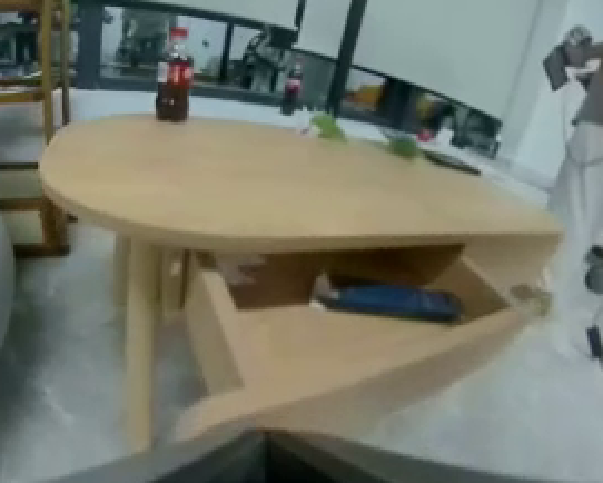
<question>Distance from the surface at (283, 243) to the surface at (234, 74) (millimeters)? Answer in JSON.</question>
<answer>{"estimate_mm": 1596}</answer>
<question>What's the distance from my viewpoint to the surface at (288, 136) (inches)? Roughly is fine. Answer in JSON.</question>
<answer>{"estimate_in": 24}</answer>
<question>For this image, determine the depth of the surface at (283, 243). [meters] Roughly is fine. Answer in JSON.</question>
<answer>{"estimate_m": 0.26}</answer>
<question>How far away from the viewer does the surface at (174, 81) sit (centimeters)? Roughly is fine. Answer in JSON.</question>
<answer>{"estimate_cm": 49}</answer>
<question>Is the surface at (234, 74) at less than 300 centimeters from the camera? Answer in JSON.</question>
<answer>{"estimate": true}</answer>
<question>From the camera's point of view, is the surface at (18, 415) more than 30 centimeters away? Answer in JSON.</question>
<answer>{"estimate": true}</answer>
